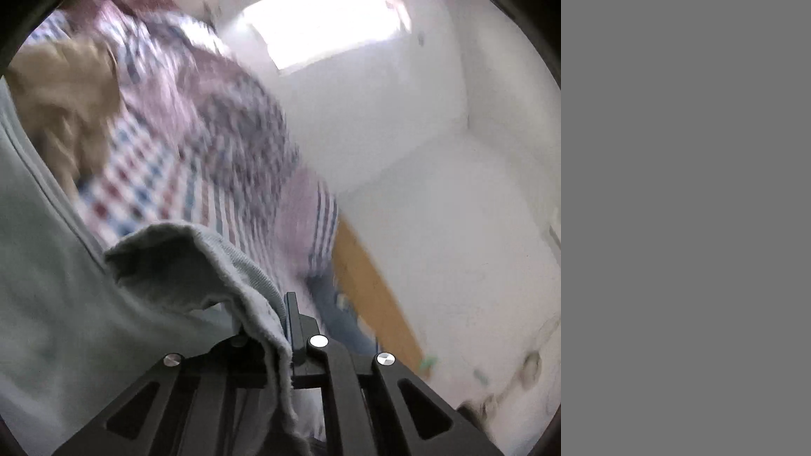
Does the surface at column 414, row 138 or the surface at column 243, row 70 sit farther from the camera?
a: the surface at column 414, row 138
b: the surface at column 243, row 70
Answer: a
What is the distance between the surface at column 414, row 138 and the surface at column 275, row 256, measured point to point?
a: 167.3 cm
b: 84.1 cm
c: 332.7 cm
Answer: a
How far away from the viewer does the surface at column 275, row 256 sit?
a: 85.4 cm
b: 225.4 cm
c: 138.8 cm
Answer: a
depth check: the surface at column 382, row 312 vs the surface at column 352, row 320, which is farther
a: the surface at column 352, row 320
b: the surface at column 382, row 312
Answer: b
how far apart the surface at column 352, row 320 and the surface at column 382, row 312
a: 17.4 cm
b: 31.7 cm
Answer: b
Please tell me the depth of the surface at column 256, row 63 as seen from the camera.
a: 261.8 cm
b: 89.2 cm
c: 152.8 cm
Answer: b
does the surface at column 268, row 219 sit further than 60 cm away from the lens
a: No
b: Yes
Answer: b
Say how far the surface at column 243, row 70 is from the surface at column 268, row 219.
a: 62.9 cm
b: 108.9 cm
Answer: a
